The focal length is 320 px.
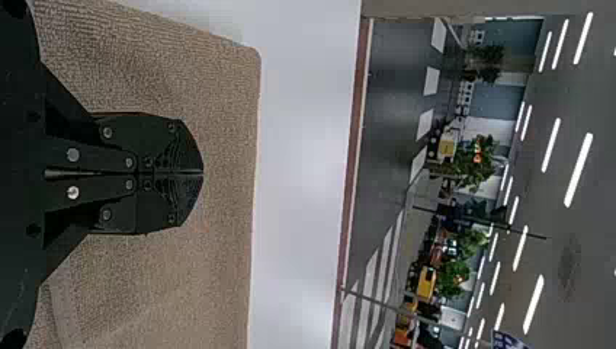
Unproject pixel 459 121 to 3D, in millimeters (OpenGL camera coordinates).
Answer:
(5811, 1984, -12006)

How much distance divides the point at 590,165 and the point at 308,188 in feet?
20.022

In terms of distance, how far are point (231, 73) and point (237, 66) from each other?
0.010m

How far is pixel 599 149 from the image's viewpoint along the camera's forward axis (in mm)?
4589

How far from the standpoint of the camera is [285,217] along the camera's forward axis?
42.5 cm

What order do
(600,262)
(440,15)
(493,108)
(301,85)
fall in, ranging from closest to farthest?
(301,85), (440,15), (600,262), (493,108)

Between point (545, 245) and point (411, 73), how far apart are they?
432.3 centimetres

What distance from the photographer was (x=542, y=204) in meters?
6.778

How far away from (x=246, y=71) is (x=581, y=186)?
6388 millimetres

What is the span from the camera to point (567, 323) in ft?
14.364

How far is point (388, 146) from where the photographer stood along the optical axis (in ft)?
14.594

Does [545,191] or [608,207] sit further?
[545,191]

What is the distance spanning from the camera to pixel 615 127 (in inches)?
167.27

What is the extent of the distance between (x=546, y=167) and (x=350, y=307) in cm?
591.9

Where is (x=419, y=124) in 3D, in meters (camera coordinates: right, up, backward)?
(2.259, 0.995, -6.397)

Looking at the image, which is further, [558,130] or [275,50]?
[558,130]

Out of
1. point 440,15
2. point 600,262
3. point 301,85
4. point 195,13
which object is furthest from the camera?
point 600,262

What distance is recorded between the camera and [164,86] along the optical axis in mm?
222

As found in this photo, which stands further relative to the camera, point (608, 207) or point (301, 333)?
point (608, 207)

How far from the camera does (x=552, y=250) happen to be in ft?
18.220

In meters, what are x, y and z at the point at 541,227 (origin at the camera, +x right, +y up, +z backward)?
(4.868, -1.137, -6.508)

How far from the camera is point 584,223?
178.31 inches

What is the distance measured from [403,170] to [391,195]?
2.338ft
